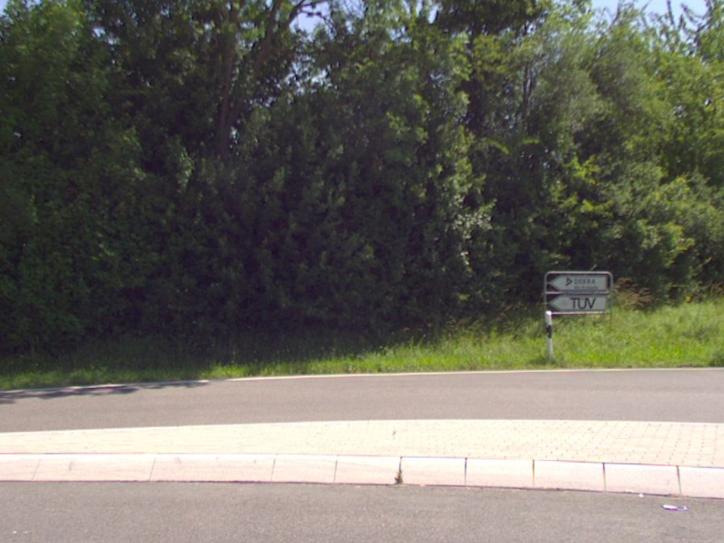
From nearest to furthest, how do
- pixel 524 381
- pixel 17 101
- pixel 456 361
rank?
pixel 524 381, pixel 456 361, pixel 17 101

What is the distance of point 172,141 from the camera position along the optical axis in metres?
18.2

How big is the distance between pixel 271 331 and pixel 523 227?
645 cm

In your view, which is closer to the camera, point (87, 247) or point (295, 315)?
point (87, 247)

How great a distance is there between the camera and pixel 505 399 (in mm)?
11814

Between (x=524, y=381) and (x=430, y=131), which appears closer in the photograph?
(x=524, y=381)

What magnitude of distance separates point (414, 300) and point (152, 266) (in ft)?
19.3

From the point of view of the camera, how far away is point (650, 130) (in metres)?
23.1

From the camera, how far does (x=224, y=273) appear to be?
18.2m

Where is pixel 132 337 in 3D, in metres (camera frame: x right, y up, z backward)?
(-4.98, -1.38, -17.89)

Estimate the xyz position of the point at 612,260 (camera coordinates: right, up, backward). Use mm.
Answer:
(6247, 250, -21736)

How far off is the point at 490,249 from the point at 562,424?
1183cm

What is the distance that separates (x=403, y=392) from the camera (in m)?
12.7

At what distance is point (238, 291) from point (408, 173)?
4.65 m

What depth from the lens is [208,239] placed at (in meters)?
18.2

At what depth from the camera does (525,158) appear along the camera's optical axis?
2130 cm

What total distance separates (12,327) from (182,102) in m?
5.96

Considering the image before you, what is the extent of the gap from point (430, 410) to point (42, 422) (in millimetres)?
4901

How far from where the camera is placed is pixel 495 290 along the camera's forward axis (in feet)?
64.6

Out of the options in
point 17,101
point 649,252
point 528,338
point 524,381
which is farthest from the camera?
point 649,252

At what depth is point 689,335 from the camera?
1941 cm

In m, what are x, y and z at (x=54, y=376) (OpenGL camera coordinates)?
(-5.97, -1.98, -15.93)

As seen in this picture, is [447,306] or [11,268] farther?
[447,306]
